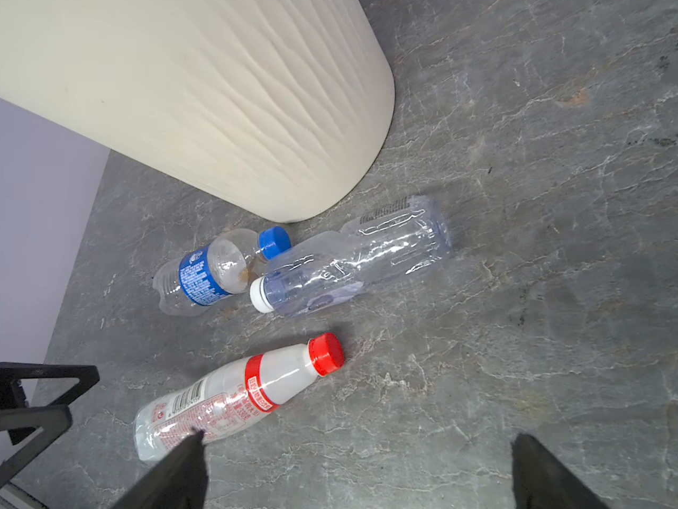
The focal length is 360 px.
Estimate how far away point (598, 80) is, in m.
0.266
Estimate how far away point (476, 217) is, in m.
0.284
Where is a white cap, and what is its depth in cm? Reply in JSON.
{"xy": [258, 299], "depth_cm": 32.4}
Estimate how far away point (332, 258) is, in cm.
27.8
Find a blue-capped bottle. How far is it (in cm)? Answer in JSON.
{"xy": [195, 280], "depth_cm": 36.0}
